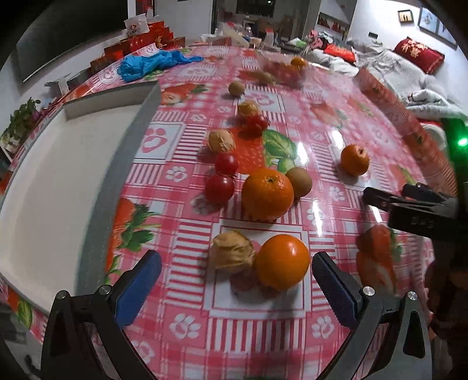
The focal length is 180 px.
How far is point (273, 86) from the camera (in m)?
0.29
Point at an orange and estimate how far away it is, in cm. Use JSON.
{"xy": [281, 263], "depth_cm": 9.5}
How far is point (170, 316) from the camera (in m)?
0.10
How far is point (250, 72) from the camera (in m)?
0.33
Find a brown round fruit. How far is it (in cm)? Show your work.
Pixel: (299, 178)
Endpoints: (294, 167), (305, 195)
Apparent span = sqrt((305 - 294)^2 + (195 - 167)^2) = 30 px
Physical span: about 2.6 cm
Depth = focal length * physical span / apparent span = 180 * 2.6 / 30 = 15.6 cm
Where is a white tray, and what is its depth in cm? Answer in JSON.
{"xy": [82, 190], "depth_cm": 13.5}
